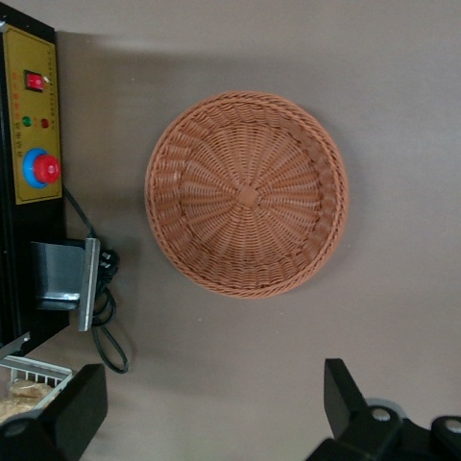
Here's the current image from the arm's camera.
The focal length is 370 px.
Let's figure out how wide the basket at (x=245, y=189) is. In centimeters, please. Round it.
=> The basket at (x=245, y=189): about 29 cm.
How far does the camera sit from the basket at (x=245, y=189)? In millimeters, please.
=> 562 mm.
